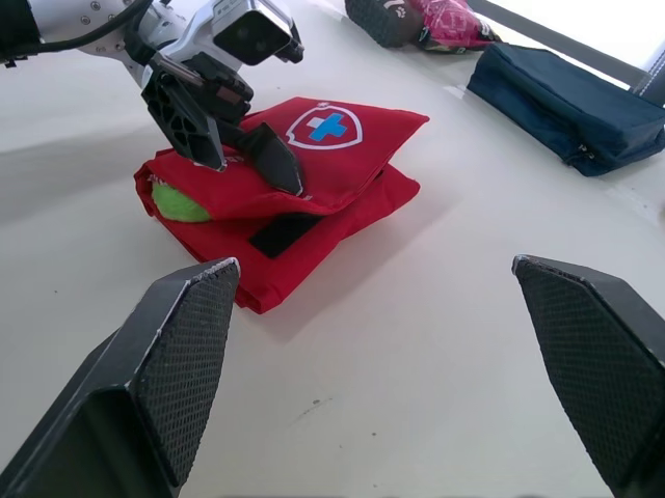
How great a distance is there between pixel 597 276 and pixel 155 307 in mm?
82

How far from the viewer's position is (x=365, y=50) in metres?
0.586

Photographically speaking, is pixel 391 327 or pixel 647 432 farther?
pixel 391 327

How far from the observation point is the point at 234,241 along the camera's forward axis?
26.5 cm

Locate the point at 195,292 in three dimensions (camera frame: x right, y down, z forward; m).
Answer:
(-0.026, 0.008, 0.077)

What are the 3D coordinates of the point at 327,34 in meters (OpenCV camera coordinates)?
(-0.009, -0.318, 0.603)

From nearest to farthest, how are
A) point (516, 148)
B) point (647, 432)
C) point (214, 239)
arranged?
point (647, 432)
point (214, 239)
point (516, 148)

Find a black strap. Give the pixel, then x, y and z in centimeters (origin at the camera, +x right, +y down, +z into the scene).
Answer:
(283,233), at (-3.3, -0.9, 26.9)

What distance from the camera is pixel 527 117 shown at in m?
0.488

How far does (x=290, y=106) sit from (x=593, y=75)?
44.2 cm

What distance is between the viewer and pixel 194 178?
0.278 meters

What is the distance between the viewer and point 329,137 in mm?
311

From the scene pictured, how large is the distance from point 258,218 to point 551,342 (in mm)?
215

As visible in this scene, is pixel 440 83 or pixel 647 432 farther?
pixel 440 83

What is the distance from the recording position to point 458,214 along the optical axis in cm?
36.7

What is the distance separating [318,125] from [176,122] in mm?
115

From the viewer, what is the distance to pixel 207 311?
0.082 metres

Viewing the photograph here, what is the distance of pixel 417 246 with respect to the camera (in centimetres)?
33.3
